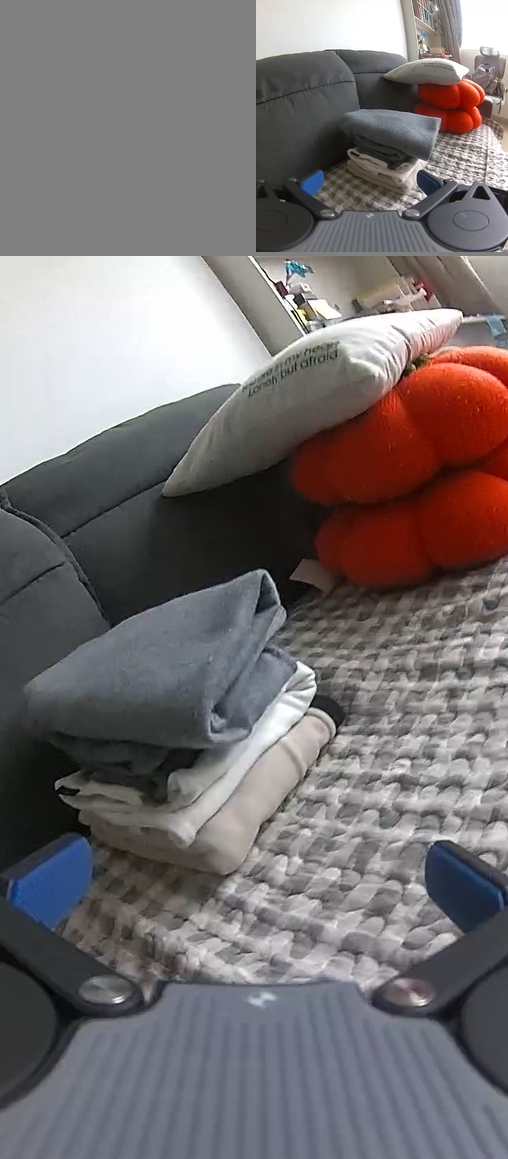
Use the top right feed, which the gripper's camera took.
Query: In this picture, how far from the camera is the backpack at (x=487, y=77) in mm?
Result: 1266 mm
Query: What's the distance to the white pillow at (x=427, y=71) from the camera position in mm?
Result: 586 mm
Query: Give the depth of the grey garment at (x=390, y=130) relative to the camera. In mm, please.
Result: 329 mm
Query: Is the surface at (x=481, y=86) nearer to the camera than the surface at (x=352, y=97), or the other way round?
Result: The surface at (x=352, y=97)
Query: Tell me how far into the scene the surface at (x=383, y=59) sits, measured from the camera. In mm, please.
Result: 765 mm
Query: Estimate how far from the lens the surface at (x=376, y=181) is. In mm, please.
Result: 360 mm
Query: Please tell me whether the surface at (x=348, y=130) or the surface at (x=323, y=56) is farther from the camera.
Result: The surface at (x=323, y=56)
